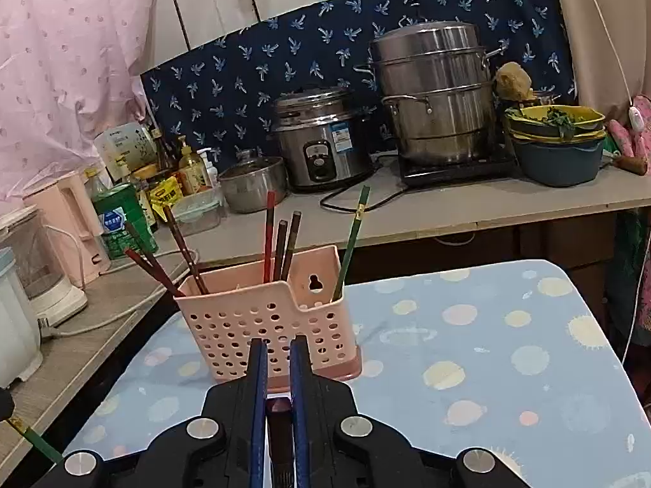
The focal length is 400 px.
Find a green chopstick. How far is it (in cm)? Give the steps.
Location: (364, 195)
Opposite edges: (335, 301), (367, 185)
Apparent span = sqrt((367 - 335)^2 + (301 - 185)^2) = 120 px
Actual span ≈ 13.0 cm
Distance from the camera = focal length * actual span / apparent span = 400 * 13.0 / 120 = 43.3 cm
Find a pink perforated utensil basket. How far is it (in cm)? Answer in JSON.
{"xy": [240, 310], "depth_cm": 41.4}
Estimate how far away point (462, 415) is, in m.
0.332
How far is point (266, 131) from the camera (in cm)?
129.2
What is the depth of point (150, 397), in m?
0.501
